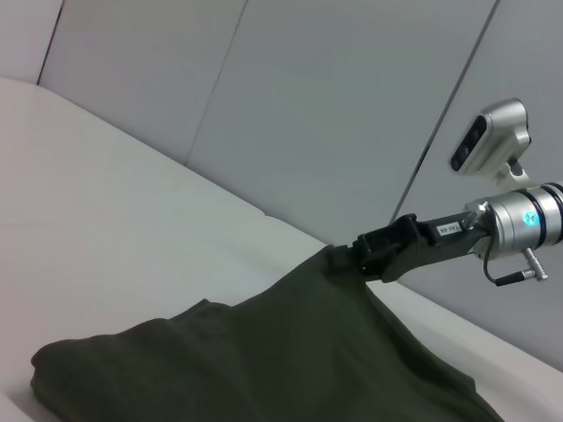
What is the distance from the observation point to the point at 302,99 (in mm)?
932

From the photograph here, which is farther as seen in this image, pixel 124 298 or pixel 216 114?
pixel 216 114

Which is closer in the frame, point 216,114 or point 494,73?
point 494,73

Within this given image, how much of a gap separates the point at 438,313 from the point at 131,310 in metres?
0.481

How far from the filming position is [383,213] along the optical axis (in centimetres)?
88.4

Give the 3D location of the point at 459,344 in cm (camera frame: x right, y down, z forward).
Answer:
(21.0, 15.9, 71.4)

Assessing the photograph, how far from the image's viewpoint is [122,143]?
3.257 ft

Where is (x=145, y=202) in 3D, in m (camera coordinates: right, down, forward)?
(-0.171, -0.010, 0.739)

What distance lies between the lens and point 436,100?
2.778 ft

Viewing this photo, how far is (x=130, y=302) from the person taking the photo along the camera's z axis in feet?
1.550

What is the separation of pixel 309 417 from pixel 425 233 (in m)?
0.201

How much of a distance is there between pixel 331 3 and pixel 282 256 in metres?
0.408

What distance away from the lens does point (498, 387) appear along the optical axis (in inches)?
24.94

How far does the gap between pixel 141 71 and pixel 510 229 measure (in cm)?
75.3

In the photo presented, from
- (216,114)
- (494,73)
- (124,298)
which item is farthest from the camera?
(216,114)

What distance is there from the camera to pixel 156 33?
104.7cm

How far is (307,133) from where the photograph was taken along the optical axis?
3.054ft

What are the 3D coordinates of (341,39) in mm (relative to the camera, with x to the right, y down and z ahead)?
(91, -260, 902)

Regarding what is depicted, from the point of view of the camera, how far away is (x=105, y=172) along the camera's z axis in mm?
793

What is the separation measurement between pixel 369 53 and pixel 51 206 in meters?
0.516

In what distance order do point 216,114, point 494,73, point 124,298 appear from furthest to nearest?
point 216,114
point 494,73
point 124,298

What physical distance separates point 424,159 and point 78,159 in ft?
1.583
